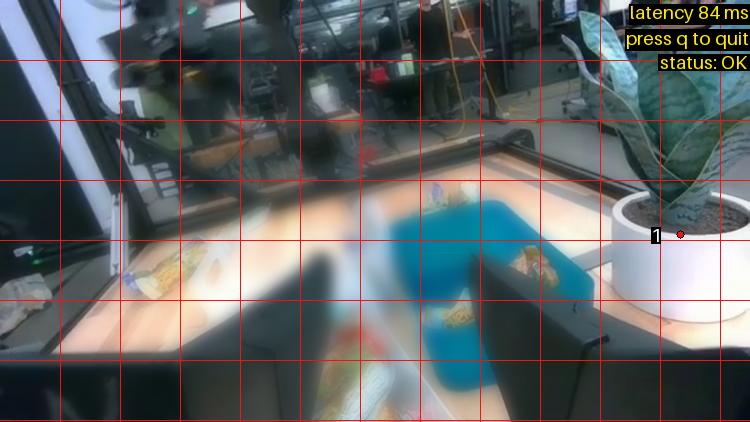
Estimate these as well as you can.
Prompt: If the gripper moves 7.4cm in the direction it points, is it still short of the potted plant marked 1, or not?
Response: yep

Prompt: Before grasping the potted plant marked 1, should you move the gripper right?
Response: yep

